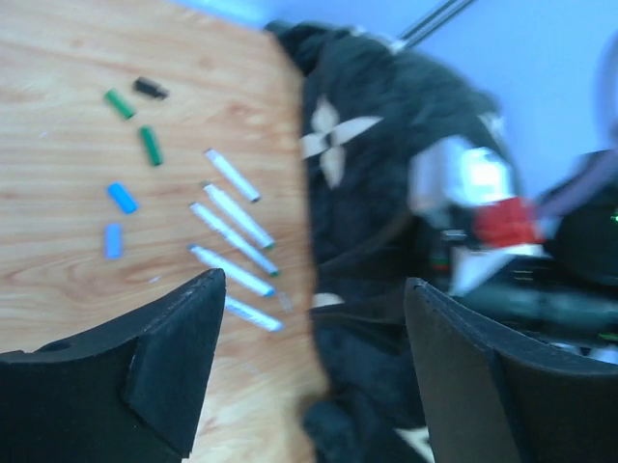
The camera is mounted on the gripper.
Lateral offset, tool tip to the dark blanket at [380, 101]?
Right 7.8 cm.
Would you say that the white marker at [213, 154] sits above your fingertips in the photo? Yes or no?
Yes.
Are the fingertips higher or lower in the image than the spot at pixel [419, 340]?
Higher.
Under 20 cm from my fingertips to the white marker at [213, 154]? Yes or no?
No.
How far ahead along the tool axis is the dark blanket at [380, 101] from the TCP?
About 36.7 cm.
